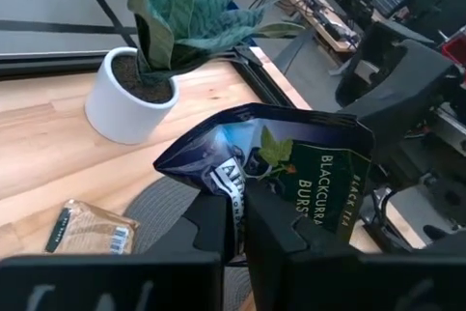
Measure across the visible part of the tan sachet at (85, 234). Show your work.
True size ≈ 7.3 cm
Endpoints: (55, 224), (131, 249)
Size in the image = √((131 − 55)² + (249 − 224)²) = 80 px
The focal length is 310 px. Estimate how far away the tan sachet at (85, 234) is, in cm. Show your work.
Depth = focal length × true size / size in the image = 310 × 7.3 / 80 = 28.3 cm
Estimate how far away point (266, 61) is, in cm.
80.6
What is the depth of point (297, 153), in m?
0.106
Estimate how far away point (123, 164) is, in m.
0.364
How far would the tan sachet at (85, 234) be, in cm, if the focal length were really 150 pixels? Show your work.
Depth = focal length × true size / size in the image = 150 × 7.3 / 80 = 13.7 cm
